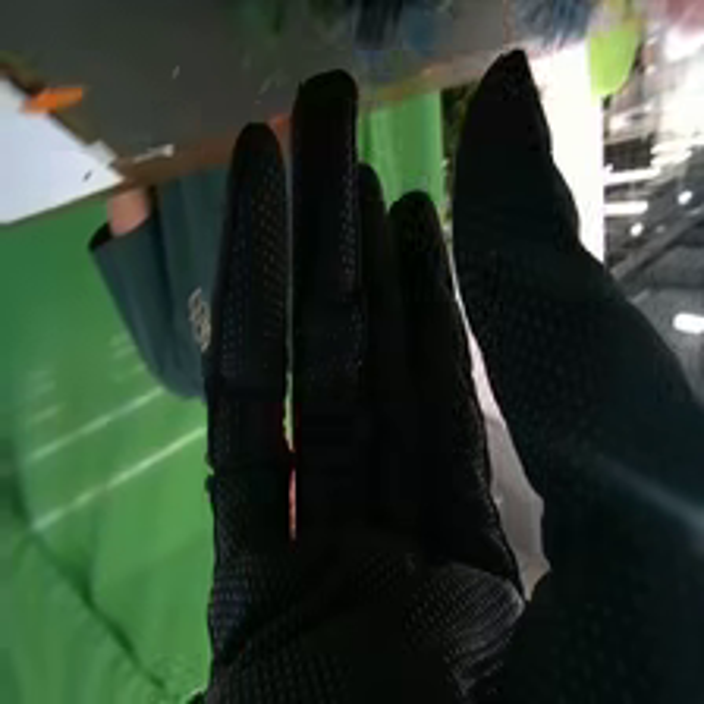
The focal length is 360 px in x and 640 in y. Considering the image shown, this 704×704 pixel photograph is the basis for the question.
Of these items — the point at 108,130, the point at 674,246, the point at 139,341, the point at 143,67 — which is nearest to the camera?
the point at 143,67

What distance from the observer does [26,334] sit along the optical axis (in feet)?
3.440

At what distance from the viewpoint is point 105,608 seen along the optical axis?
121.4 centimetres

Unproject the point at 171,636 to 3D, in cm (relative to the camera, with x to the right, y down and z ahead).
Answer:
(-69.4, 60.8, 132.7)

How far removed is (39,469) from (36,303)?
29.0 cm

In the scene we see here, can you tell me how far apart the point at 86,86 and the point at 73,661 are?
149.6 centimetres

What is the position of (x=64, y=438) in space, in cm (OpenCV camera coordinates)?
(-91.9, 15.8, 111.1)

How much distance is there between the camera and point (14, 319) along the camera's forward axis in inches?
40.67

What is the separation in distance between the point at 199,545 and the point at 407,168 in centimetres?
117.1

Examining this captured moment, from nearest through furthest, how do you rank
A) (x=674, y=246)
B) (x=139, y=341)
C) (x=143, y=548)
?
1. (x=139, y=341)
2. (x=143, y=548)
3. (x=674, y=246)

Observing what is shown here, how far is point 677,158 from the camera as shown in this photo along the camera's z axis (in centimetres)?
277.7

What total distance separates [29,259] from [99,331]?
0.664ft

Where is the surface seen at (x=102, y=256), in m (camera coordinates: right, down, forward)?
(-0.510, -0.106, 0.709)

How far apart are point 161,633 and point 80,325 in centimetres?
68.5

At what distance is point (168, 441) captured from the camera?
1.254 metres

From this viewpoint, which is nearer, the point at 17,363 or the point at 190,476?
the point at 17,363

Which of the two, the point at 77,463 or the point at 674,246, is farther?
the point at 674,246

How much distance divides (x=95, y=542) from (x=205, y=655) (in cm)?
47.1

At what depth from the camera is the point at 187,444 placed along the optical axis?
1285 mm

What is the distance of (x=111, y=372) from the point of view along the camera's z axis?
3.783ft

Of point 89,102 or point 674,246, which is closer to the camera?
point 89,102

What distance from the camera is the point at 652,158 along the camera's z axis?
2865mm

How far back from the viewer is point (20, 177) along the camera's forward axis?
197mm
